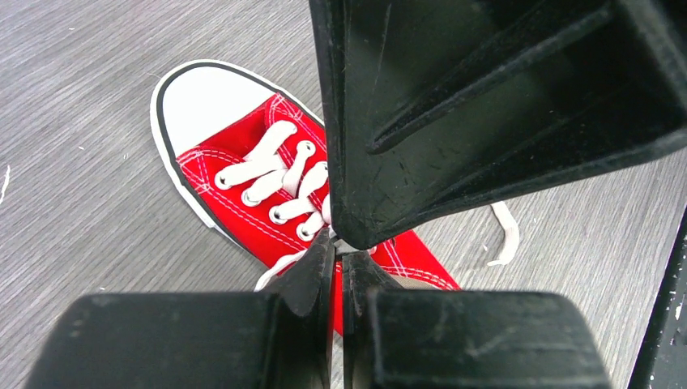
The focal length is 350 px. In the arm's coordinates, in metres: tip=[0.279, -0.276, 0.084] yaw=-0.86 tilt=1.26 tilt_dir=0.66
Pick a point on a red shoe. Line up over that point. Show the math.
Red shoe: at (239, 135)
Going straight down, the gripper lands at: (335, 238)
Error right in the image ≈ -0.048 m
Error up in the image ≈ 0.060 m
Image right, in the arm's axes = (cos(yaw), sin(yaw)) = (cos(-0.86), sin(-0.86)) = (0.652, -0.758)
Image up, in the arm's axes = (-sin(yaw), cos(yaw)) = (0.758, 0.652)
Move = error right × image right + error up × image up = -0.048 × (0.652, -0.758) + 0.060 × (0.758, 0.652) = (0.014, 0.076) m
New position = tip + move = (0.279, -0.276) + (0.014, 0.076) = (0.293, -0.200) m
Length of the move = √(0.014² + 0.076²) = 0.077 m
Lined up before moving (within 0.02 m)? 0.077 ≥ 0.02, so no
